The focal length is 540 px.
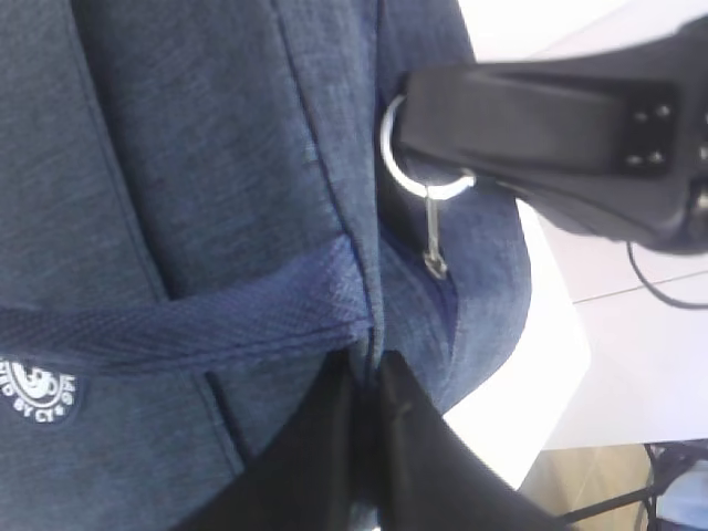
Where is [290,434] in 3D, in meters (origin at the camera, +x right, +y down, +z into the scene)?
(-0.010, 0.029, 0.084)

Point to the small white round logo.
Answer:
(35, 387)

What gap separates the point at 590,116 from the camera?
0.130 metres

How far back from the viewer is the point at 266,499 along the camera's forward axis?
6.7cm

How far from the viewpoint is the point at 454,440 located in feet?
0.269

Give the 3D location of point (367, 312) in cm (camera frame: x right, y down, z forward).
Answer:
(0.3, 1.3, 10.8)

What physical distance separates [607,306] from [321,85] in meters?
1.226

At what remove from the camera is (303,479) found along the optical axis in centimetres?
7.2

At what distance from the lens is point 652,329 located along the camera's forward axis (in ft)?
3.855

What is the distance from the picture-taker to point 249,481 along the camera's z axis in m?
0.071

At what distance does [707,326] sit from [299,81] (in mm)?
1265

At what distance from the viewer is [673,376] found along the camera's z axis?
1197mm

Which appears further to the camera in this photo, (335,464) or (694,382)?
(694,382)

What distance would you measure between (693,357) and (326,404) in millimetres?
1306

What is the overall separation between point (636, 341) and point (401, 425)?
1.283 meters

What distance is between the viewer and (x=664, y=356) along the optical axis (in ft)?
3.897
